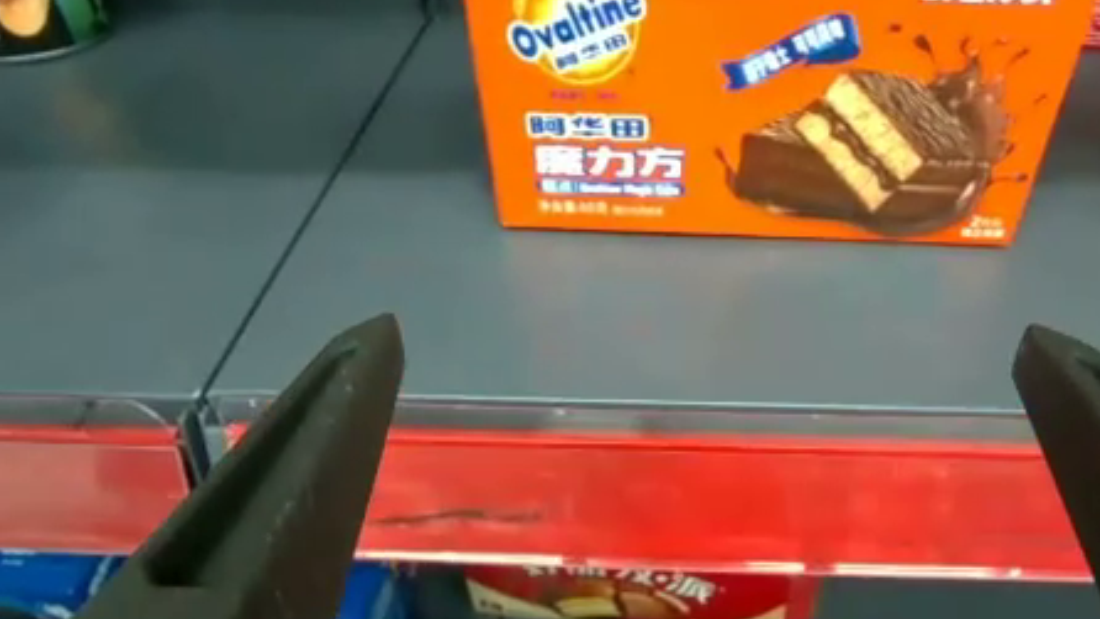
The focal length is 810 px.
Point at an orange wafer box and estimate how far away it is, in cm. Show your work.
Pixel: (763, 82)
Endpoints: (479, 85), (1066, 85)
Size in the image = 1066 - 479 = 587 px
Real size ≈ 18.4 cm
Depth = focal length · real size / size in the image = 810 · 18.4 / 587 = 25.4 cm
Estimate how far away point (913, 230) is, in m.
0.282
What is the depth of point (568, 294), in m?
0.270
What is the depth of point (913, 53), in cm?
24.0
